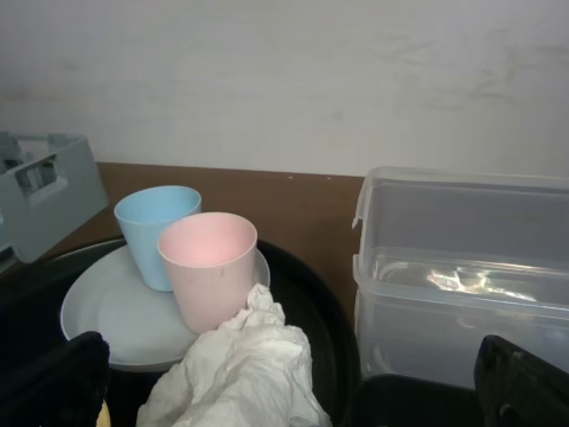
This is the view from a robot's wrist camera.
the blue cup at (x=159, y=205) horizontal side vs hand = left
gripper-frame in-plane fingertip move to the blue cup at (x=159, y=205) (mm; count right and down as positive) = [-133, 84]
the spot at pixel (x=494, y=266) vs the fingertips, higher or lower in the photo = higher
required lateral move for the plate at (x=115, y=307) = left
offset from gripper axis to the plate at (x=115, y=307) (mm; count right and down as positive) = [-164, 159]
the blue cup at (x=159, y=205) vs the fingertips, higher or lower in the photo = higher
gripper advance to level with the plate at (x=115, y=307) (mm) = 217
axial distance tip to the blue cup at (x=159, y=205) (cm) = 28.3
